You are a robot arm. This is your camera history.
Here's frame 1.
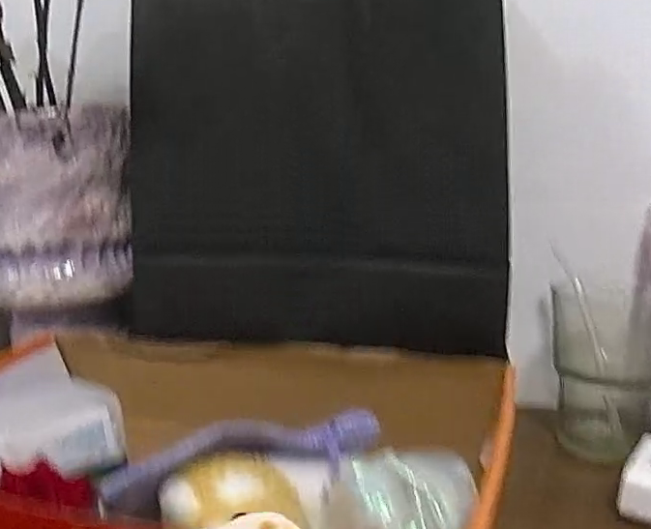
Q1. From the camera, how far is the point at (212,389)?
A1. 478 mm

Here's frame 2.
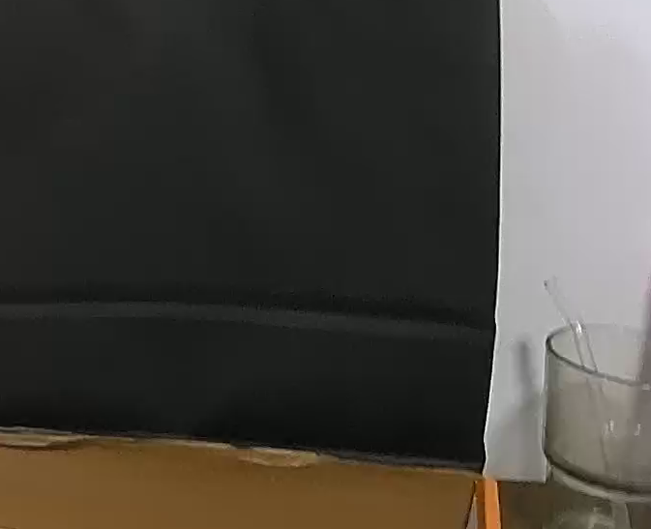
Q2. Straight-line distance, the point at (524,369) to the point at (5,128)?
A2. 311 mm

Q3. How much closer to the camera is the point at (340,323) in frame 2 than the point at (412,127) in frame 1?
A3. 146 mm

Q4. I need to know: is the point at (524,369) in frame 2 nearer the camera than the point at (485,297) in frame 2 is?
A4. Nope

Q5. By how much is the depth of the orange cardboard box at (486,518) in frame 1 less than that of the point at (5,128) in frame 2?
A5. 69 mm

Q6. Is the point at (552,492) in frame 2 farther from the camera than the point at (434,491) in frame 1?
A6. Yep

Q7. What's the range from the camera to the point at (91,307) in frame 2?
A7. 315 mm

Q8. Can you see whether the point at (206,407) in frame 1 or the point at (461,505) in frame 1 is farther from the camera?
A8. The point at (206,407) in frame 1

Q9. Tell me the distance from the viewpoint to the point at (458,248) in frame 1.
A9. 443 mm

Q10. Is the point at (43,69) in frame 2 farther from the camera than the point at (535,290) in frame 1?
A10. Nope

